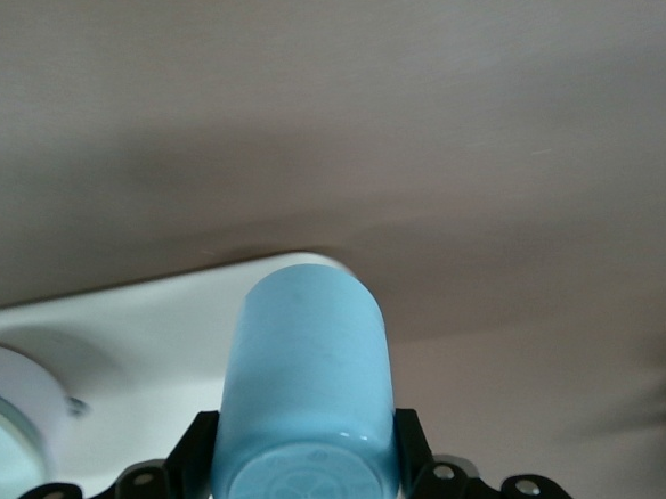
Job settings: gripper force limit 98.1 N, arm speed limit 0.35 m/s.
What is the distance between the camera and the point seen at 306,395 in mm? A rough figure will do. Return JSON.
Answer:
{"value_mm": 126}
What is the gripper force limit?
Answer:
The gripper force limit is 98.1 N.
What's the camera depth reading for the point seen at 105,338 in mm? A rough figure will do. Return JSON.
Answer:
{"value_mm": 275}
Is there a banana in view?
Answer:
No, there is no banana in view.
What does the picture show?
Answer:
A light blue cup-like object is between black gripper fingers, with a white flat object behind it on a greyish-brown surface.
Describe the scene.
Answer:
A light blue cup-like object sits between the black gripper fingers at the bottom of the view. Behind it is a white, flat object with a rounded corner, and a whitish round object is partly visible at the left edge. The surface around them is plain greyish-brown with soft shadows.
